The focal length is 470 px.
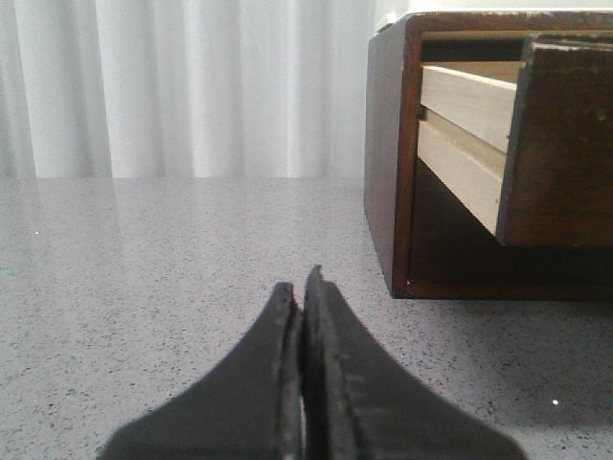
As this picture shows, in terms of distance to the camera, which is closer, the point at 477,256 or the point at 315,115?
the point at 477,256

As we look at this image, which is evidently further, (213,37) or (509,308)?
(213,37)

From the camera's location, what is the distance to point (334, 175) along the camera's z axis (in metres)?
0.807

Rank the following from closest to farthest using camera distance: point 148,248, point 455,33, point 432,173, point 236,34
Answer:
point 455,33 < point 432,173 < point 148,248 < point 236,34

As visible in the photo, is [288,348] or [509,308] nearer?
[288,348]

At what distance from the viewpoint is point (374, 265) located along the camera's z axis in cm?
43.7

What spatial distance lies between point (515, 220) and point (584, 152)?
0.113 feet

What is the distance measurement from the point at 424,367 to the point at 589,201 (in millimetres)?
152

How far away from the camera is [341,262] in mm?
446

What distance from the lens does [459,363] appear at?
0.293 meters

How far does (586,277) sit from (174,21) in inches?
25.51

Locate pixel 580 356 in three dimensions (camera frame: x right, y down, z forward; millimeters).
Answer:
(173, 93, 299)

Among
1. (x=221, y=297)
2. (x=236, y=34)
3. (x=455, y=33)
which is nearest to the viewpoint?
(x=455, y=33)

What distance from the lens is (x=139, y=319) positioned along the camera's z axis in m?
0.349

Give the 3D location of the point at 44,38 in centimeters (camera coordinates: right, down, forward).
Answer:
(-40.9, -26.4, 73.7)

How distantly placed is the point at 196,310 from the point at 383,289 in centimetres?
15.1

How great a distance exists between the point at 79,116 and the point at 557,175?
0.777m

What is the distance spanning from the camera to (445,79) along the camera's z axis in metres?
0.281

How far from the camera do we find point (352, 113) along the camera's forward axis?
2.532 feet

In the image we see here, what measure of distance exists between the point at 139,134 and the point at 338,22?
0.369 m

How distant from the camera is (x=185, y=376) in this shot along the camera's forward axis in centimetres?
28.4

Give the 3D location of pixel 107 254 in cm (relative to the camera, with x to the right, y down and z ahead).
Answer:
(-20.1, 4.6, 47.5)

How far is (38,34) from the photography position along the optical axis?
734 millimetres
